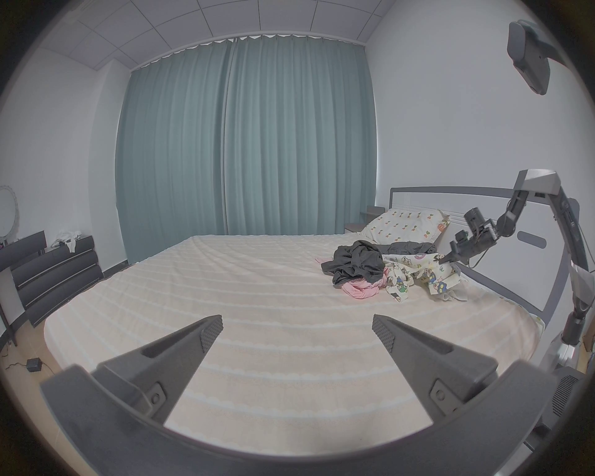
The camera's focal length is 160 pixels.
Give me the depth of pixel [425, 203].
0.95 m.
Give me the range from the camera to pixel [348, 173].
1.69 m.
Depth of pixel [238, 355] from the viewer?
0.31 m.
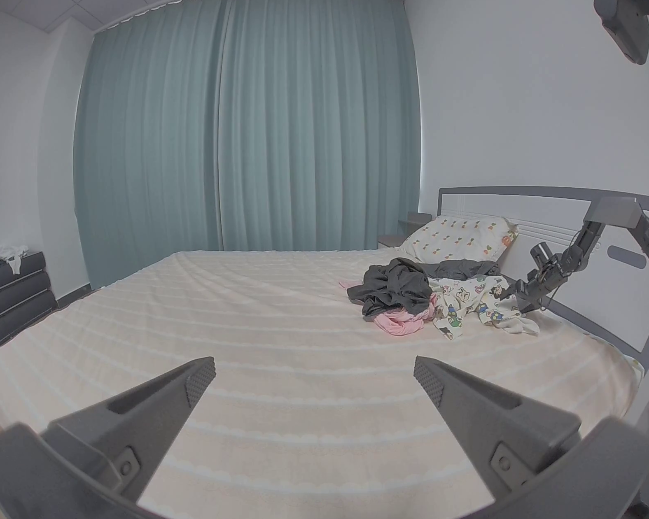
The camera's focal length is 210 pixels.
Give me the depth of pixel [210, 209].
1.52 m.
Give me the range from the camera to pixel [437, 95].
1.26 m.
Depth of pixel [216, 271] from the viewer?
1.02 m.
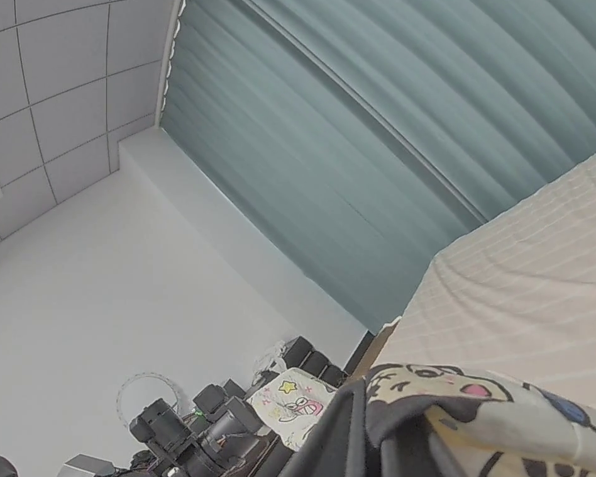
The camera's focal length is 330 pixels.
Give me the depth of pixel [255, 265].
2.85 m.
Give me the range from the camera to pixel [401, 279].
2.24 m.
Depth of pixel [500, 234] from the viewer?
1.18 m.
